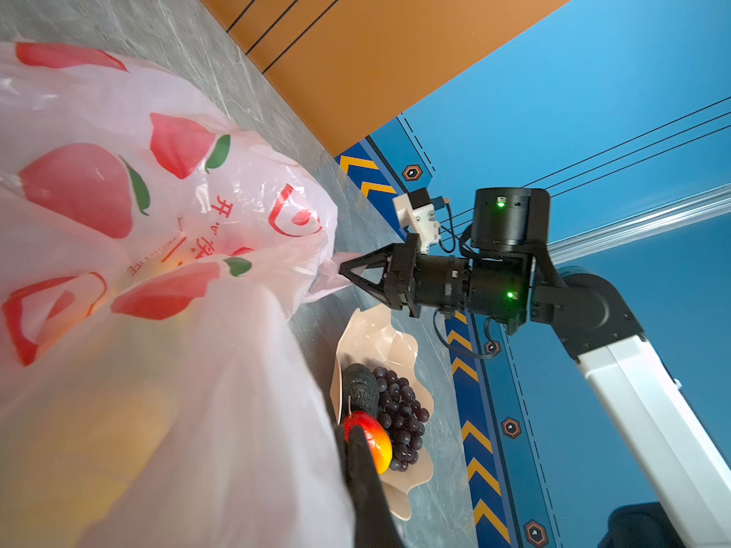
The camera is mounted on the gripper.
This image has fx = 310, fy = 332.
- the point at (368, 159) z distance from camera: 67.8 centimetres
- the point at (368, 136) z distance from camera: 63.5 centimetres
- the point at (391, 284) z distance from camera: 33.7 centimetres
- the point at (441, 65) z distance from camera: 53.0 centimetres
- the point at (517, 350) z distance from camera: 88.2 centimetres
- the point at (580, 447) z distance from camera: 72.5 centimetres
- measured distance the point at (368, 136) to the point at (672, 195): 74.4 centimetres
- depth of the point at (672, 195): 77.2 centimetres
